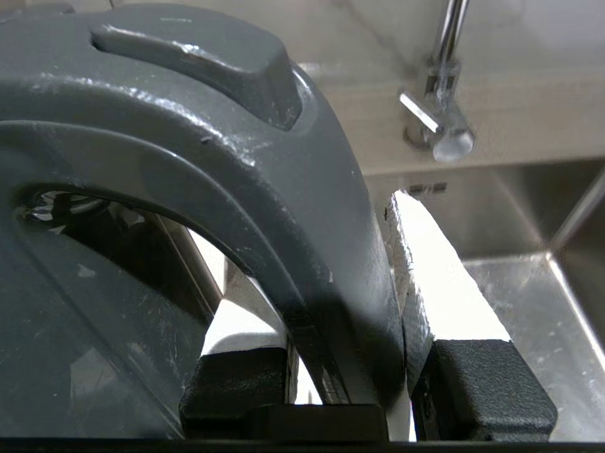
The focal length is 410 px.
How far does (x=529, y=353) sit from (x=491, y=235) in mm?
173

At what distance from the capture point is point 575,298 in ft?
1.976

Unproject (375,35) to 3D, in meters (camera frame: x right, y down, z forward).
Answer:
(0.082, -0.214, 0.459)

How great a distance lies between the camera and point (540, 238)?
606mm

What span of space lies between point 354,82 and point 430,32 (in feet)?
0.331

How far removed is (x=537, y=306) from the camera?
0.605 metres

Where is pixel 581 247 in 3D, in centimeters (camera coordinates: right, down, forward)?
(40.8, 3.1, 58.9)

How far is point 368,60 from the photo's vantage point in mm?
482

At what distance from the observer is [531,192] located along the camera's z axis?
1.723 ft

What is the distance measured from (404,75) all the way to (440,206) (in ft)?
0.559

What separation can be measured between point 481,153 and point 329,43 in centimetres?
22.4

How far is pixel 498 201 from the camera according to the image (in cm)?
53.3

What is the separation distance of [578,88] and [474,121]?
14.4 centimetres

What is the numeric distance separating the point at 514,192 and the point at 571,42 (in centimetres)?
18.8

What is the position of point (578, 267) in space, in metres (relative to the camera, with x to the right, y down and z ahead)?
(0.410, 0.060, 0.598)

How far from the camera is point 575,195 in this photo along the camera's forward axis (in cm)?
53.6

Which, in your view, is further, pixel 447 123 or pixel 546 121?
pixel 546 121

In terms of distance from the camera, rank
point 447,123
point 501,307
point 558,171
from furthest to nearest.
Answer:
1. point 501,307
2. point 558,171
3. point 447,123

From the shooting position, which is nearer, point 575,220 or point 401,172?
point 401,172

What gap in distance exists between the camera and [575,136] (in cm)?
50.2

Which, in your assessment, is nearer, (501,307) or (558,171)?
(558,171)

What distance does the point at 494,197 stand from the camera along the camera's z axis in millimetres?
526

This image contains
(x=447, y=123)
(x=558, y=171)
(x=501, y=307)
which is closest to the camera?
(x=447, y=123)
